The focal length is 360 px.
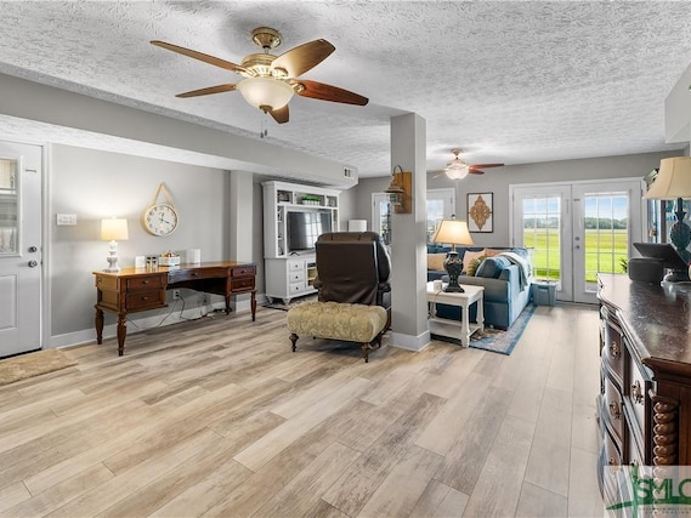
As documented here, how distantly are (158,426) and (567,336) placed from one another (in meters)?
4.09

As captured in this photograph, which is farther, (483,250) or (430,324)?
(483,250)

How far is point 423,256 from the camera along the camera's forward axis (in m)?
3.65

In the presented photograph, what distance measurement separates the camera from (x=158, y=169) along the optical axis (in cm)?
444

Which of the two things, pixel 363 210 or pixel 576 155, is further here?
pixel 363 210

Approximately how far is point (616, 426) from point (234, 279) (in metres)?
3.99

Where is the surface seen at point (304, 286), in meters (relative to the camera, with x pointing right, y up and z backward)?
(-0.70, -0.48, -6.02)

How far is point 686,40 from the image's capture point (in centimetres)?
218

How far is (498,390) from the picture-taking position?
2.69m

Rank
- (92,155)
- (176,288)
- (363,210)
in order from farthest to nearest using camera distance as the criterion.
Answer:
(363,210) > (176,288) > (92,155)

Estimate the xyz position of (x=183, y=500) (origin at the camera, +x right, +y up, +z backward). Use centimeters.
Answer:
(-73, -109, -159)

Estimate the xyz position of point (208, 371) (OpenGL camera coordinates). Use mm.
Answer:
(-1186, -976, -3048)

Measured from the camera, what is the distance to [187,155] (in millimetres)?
4174

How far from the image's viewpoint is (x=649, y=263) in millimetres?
1873

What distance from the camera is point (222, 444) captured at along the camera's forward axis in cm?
201

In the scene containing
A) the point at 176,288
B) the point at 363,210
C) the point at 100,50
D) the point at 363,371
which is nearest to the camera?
the point at 100,50

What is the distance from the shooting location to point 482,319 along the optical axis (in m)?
4.17

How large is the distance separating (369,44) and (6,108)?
2.78 meters

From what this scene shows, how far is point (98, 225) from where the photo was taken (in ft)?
13.0

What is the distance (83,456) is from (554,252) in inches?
256

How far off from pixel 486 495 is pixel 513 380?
55.8 inches

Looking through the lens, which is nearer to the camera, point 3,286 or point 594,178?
point 3,286

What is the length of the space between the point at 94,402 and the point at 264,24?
9.01ft
